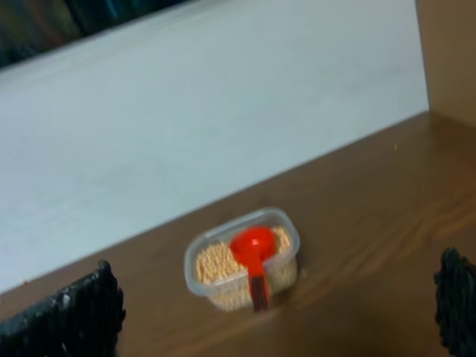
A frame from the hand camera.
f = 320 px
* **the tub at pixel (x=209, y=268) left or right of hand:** left
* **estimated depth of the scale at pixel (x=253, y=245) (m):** 0.440
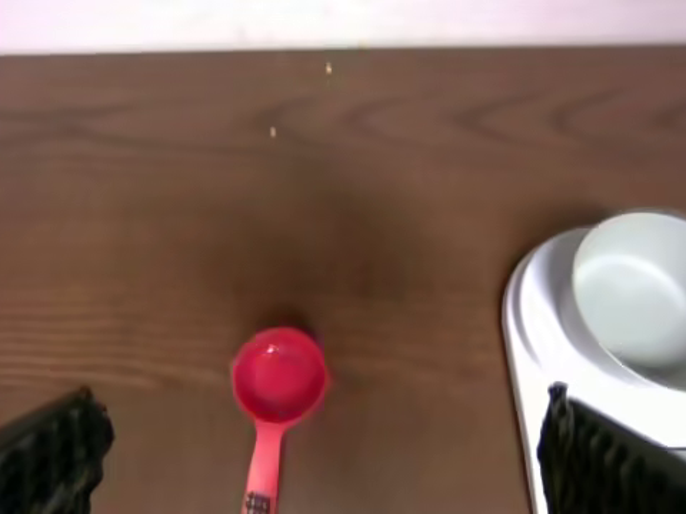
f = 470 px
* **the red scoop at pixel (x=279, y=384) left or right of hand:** left
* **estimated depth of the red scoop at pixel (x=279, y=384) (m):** 0.332
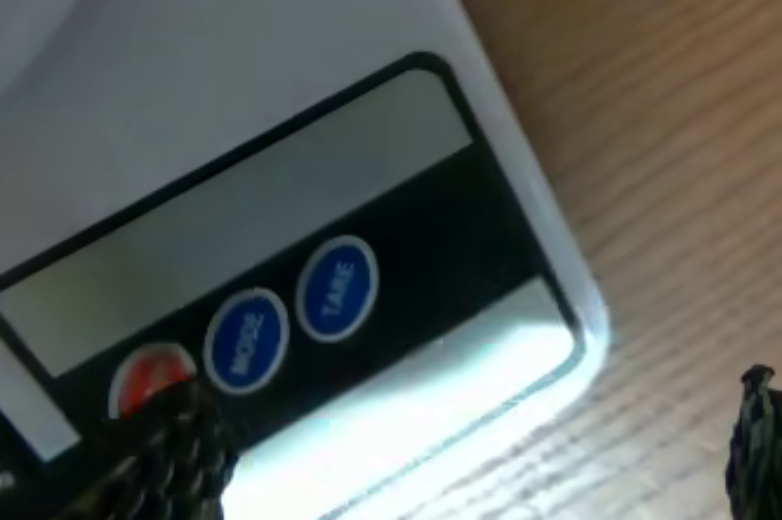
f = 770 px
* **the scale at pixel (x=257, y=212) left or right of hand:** left
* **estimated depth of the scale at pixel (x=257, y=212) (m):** 0.103
